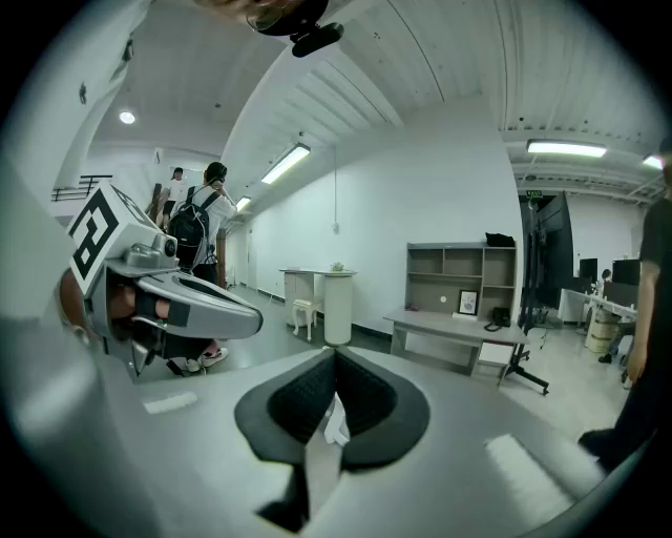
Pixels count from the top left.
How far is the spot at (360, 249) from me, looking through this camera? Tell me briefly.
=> From where the picture was taken, the spot at (360, 249) is about 1.90 meters away.
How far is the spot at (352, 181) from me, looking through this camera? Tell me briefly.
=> From where the picture was taken, the spot at (352, 181) is about 1.94 meters away.
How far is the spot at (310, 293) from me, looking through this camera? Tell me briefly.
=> From where the picture was taken, the spot at (310, 293) is about 2.15 meters away.
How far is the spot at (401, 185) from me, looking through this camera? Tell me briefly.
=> From where the picture was taken, the spot at (401, 185) is about 1.50 meters away.
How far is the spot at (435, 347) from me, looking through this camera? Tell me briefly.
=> From where the picture was taken, the spot at (435, 347) is about 1.27 meters away.
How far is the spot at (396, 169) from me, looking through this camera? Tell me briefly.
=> From where the picture was taken, the spot at (396, 169) is about 1.52 meters away.
